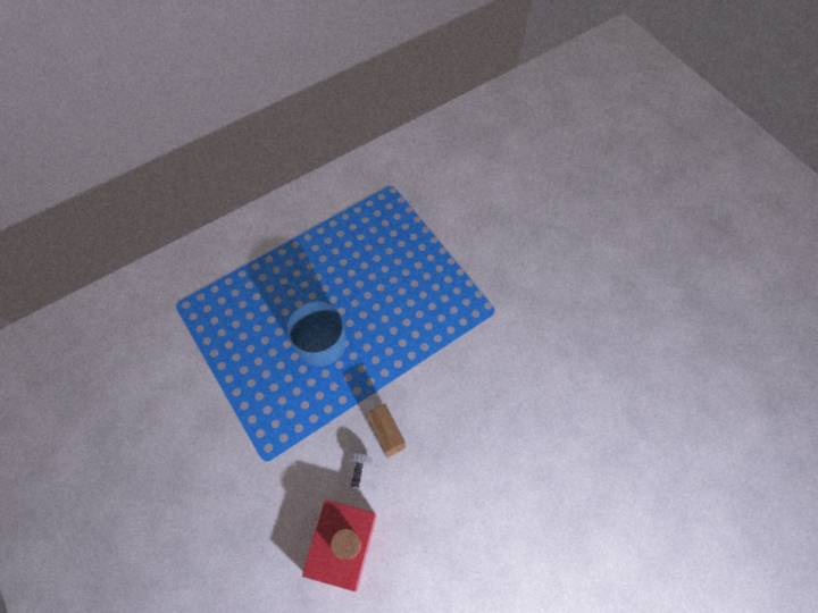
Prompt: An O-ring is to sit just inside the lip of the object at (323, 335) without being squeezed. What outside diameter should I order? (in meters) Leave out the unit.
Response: 0.069

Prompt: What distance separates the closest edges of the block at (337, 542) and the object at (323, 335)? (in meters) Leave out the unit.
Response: 0.174

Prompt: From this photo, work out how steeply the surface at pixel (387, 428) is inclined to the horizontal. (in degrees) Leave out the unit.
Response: 0

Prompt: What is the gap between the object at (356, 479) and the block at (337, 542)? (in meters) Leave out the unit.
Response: 0.022

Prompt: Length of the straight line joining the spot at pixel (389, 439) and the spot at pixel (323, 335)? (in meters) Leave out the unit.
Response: 0.178

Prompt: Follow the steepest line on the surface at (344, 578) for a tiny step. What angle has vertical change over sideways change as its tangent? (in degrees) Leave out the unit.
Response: 0

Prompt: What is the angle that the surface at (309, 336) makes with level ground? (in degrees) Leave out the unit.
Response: 0

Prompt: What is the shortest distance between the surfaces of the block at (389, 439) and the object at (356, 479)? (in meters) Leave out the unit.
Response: 0.016

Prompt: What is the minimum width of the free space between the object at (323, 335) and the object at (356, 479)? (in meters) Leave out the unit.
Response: 0.124

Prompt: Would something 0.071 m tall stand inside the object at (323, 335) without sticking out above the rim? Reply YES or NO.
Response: NO.

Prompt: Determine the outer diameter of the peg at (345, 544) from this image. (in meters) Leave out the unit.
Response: 0.030

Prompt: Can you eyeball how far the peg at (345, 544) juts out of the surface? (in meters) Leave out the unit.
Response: 0.023

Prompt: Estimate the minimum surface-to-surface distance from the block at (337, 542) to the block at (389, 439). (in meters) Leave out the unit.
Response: 0.068

